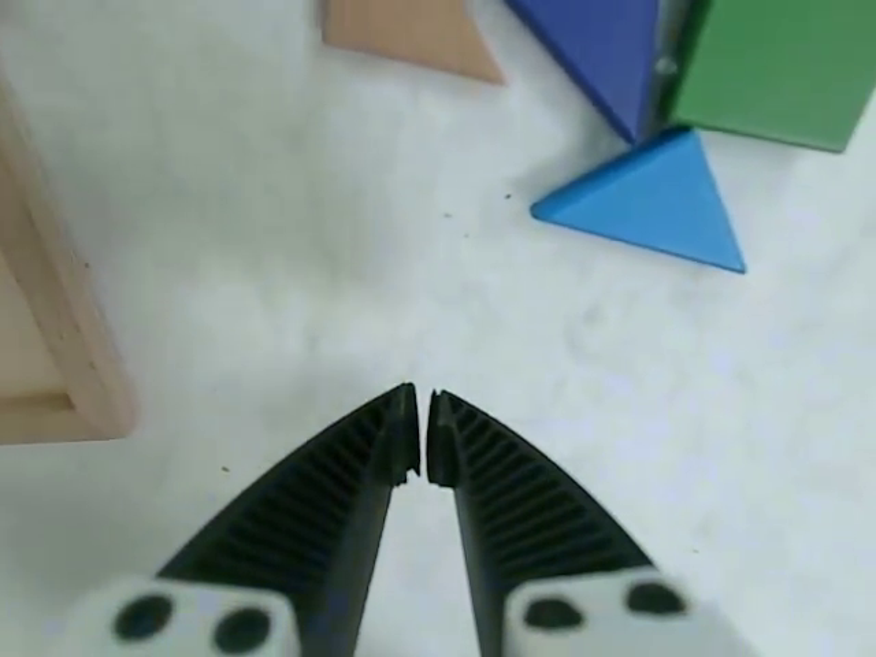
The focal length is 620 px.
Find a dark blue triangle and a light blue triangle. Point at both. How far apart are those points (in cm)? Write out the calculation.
Dark blue triangle: pixel (596, 40), depth ~ 11.3 cm
Light blue triangle: pixel (657, 207), depth ~ 12.6 cm
Offset across the image ~ 3.2 cm
Depth offset = 12.6 - 11.3 = 1.3 cm
Total distance = sqrt(offset across the image**2 + depth offset**2) = sqrt(3.2**2 + 1.3**2) = 3.5 cm
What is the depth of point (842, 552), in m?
0.18
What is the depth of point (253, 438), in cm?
16.7
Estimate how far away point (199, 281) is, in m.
0.14
